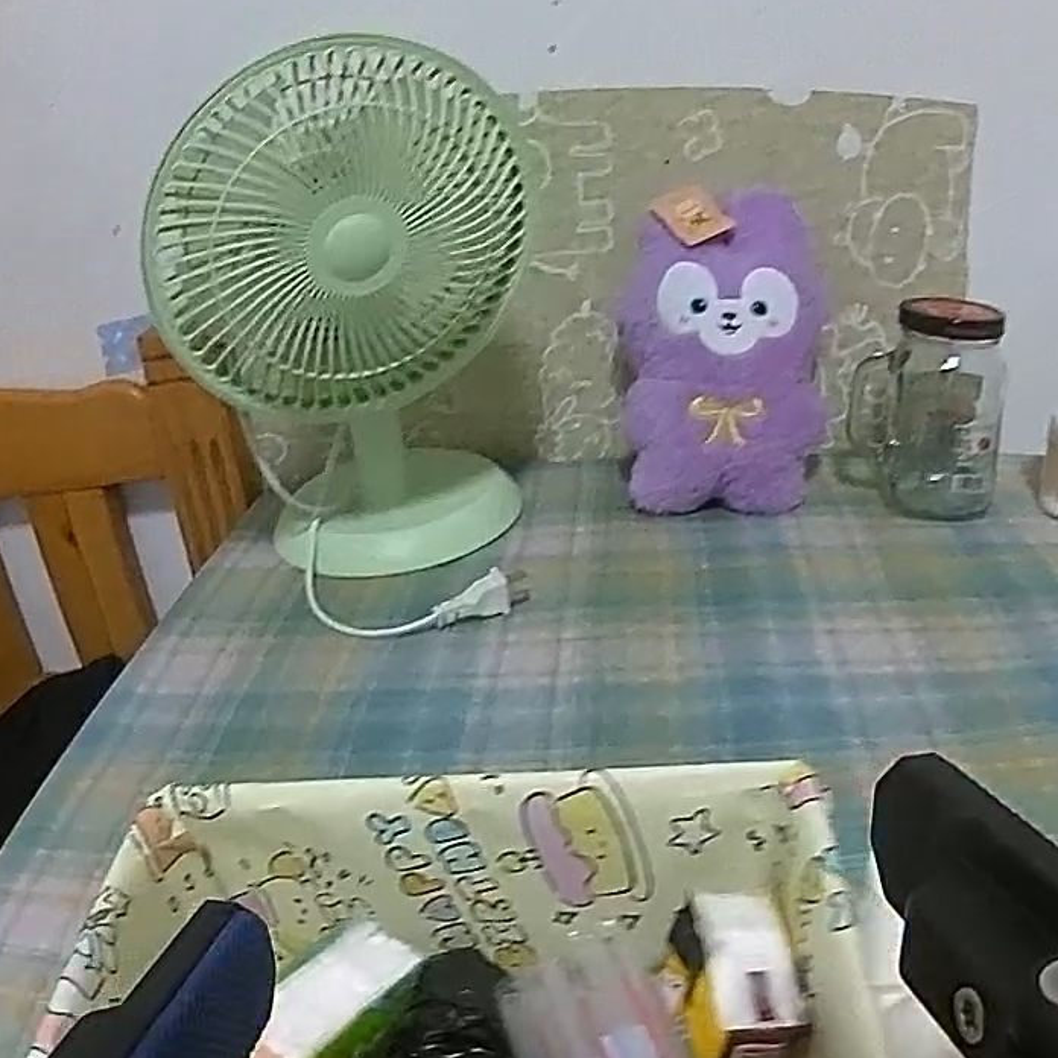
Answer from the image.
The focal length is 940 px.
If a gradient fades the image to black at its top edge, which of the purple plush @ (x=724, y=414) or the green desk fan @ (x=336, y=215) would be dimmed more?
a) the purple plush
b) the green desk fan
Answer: b
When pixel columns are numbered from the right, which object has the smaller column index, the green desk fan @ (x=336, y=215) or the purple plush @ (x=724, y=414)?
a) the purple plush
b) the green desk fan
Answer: a
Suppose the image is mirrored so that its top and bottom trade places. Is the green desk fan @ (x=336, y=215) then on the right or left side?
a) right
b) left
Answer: b
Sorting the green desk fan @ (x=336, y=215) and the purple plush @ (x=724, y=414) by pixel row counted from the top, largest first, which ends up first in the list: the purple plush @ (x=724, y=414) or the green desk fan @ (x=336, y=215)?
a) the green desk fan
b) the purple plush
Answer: b
